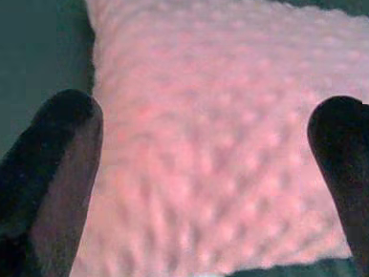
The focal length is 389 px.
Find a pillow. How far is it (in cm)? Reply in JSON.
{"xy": [254, 145], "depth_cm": 22.4}
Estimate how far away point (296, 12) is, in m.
0.30
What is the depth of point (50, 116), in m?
0.09
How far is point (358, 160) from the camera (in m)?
0.08
